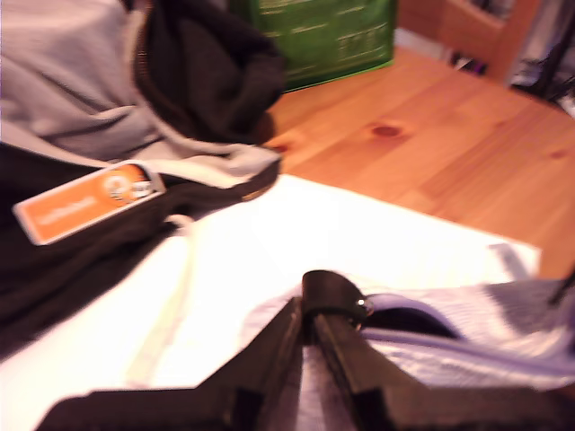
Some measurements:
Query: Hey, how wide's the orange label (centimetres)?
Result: 3.5 cm
